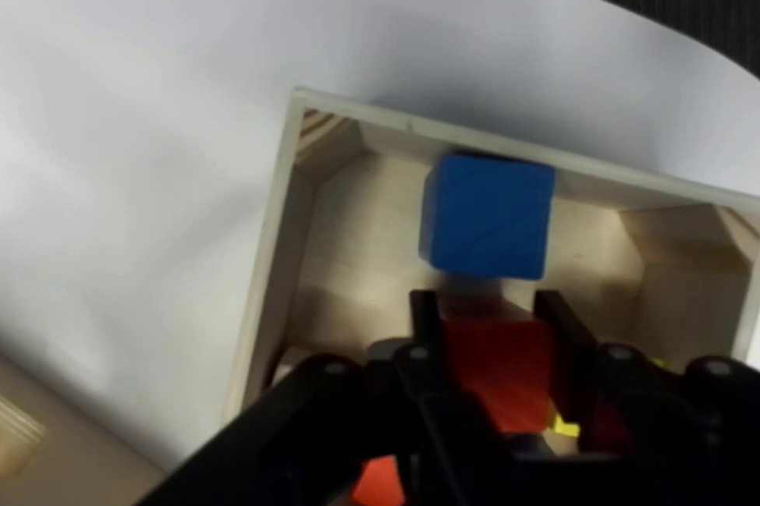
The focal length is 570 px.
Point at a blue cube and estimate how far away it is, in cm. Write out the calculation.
Pixel: (486, 197)
Edges: (478, 277), (492, 158)
Apparent size = sqrt((492 - 478)^2 + (277 - 158)^2) = 120 px
Real size: about 3.2 cm
Depth = focal length * real size / apparent size = 570 * 3.2 / 120 = 15.2 cm
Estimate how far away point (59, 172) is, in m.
0.211
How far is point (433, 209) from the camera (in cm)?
16.0
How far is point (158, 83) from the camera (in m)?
0.208
